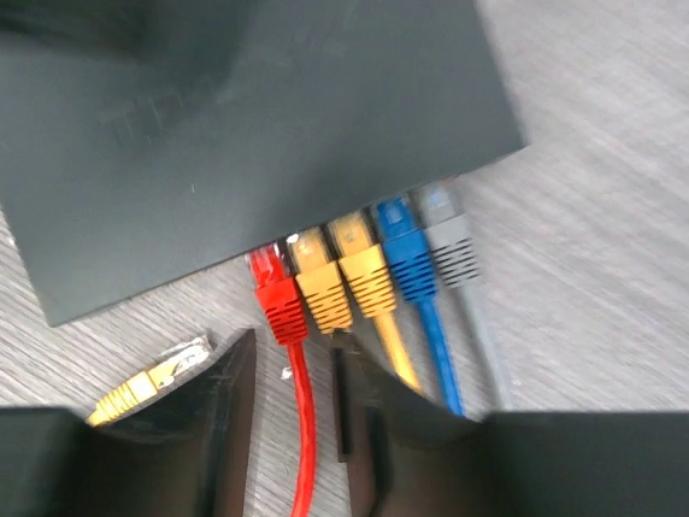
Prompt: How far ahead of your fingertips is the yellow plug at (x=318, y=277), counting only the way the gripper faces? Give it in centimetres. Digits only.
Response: 1.8

